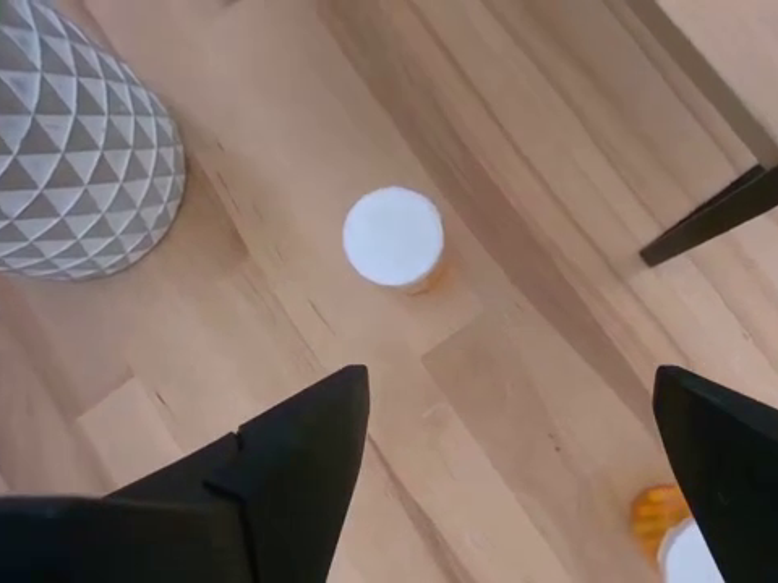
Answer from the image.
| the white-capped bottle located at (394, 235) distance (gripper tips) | 14.0 centimeters. |
